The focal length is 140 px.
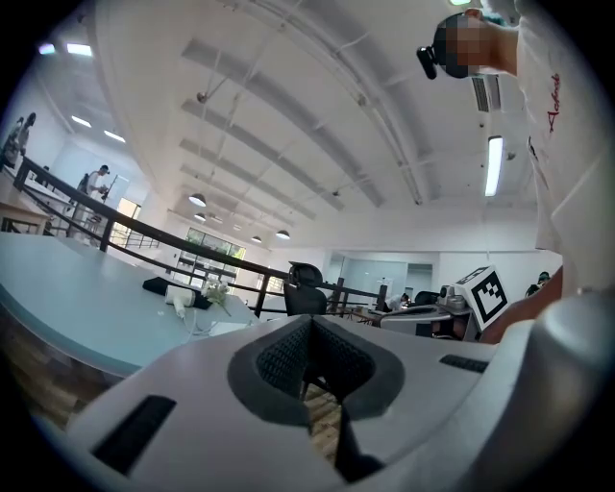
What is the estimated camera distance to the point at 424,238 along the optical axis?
3.015 meters

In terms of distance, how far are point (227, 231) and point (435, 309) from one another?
24.382 ft

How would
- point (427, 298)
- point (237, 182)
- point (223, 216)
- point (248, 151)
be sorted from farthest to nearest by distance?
1. point (223, 216)
2. point (237, 182)
3. point (248, 151)
4. point (427, 298)

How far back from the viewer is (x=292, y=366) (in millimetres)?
75

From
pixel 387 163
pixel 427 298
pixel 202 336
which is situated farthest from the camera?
pixel 387 163

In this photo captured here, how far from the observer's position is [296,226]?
21.821 ft

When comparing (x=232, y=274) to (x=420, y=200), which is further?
(x=232, y=274)

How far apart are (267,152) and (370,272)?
5.241 m

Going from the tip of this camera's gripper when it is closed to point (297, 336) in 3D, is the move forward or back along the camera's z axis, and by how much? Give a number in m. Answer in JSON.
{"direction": "back", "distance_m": 0.024}

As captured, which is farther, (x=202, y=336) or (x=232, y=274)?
(x=232, y=274)

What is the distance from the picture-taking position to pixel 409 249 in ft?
10.515

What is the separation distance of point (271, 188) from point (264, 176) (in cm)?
58.5

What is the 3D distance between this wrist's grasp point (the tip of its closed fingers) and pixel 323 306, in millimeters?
782

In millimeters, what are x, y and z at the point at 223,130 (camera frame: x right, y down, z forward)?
(-2019, -2654, 2588)

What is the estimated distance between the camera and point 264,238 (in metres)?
6.997

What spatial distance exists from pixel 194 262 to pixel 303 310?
703.7 cm

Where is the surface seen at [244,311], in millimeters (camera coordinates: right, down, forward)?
(-356, 376, 712)

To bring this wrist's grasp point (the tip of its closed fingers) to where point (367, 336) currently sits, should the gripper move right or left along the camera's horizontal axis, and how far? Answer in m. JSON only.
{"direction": "right", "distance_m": 0.025}

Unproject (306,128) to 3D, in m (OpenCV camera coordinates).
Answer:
(-0.069, -2.173, 2.317)

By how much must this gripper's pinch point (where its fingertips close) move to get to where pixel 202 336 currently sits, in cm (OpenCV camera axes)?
(-32.9, 22.6, 22.0)

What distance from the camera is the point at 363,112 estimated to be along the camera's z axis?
1.606 m

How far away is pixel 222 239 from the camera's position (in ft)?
20.210

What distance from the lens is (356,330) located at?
8.1cm

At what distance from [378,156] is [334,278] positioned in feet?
13.425

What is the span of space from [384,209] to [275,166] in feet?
11.396

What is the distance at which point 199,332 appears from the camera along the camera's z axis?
0.344 meters

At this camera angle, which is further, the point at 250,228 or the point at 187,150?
the point at 250,228
